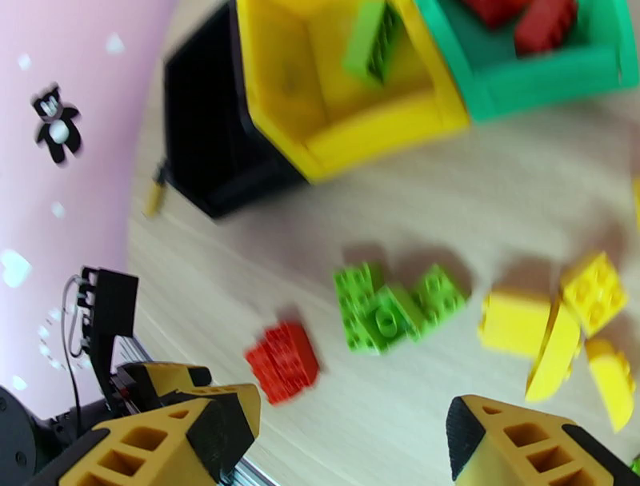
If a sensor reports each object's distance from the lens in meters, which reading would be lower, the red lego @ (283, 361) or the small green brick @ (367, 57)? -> the small green brick
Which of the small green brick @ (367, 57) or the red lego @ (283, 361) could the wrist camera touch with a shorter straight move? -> the small green brick
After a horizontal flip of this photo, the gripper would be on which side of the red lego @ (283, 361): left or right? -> left
